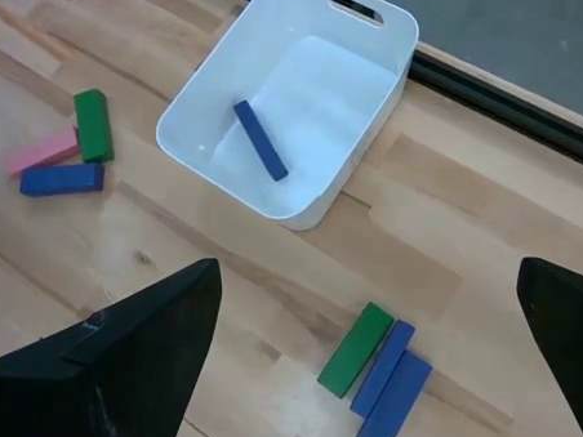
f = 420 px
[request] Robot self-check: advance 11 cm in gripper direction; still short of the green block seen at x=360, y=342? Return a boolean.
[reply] true
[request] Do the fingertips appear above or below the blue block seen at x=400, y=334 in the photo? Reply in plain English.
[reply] The fingertips appear above the blue block seen at x=400, y=334 in the photo.
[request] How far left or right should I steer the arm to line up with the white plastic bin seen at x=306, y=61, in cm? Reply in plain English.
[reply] The lateral shift required before the jaws line up with the white plastic bin seen at x=306, y=61 is 4.4 cm to the left.
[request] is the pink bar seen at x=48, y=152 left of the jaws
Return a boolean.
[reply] true
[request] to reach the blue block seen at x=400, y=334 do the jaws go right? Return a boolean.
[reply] true
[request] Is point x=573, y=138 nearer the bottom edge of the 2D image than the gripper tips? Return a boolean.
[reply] False.
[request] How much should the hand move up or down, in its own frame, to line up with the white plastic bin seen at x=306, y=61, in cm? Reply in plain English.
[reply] The up/down move of the end effector in its own frame that lines it up with the white plastic bin seen at x=306, y=61 is 4.6 cm up.
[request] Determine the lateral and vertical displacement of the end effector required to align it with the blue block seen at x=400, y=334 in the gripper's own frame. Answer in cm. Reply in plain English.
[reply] The in-plane displacement from the gripper axis to the blue block seen at x=400, y=334 amounts to 3.5 cm to the right and 14.5 cm down.
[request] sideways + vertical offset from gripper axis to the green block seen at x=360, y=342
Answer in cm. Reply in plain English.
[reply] In the gripper's frame, pointing the fingers straight at the green block seen at x=360, y=342 calls for a shift of 0.6 cm to the right and 15.7 cm down.
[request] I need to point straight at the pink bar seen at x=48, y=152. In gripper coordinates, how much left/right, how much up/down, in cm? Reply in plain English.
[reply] To line the gripper up with the pink bar seen at x=48, y=152 in its own frame, it should move 29.1 cm to the left and 3.5 cm down.
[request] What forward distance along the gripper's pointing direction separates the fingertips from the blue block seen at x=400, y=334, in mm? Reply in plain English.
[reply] Along where the gripper points, the separation between its tips and the blue block seen at x=400, y=334 is 168 mm.
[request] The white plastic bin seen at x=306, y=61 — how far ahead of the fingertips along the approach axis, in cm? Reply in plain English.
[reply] Along the gripper's pointing direction, the white plastic bin seen at x=306, y=61 lies ahead of the fingertips by 34.1 cm.
